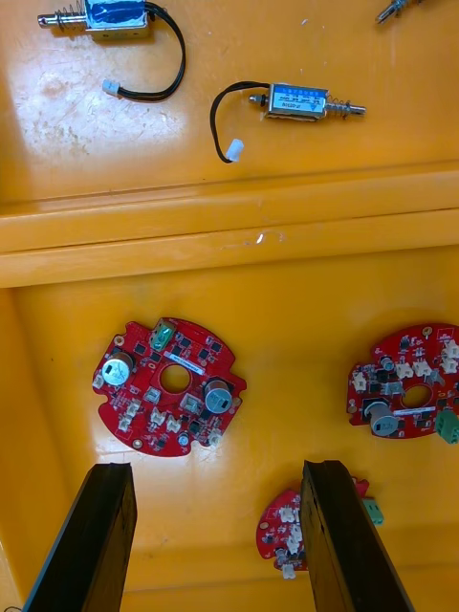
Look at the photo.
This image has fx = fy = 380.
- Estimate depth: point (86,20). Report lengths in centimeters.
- about 18 cm
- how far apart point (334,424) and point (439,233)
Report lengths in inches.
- about 6 in
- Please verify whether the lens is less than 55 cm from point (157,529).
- yep
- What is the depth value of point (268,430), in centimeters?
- about 26 cm
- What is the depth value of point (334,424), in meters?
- about 0.26 m
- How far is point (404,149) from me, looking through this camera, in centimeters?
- about 21 cm
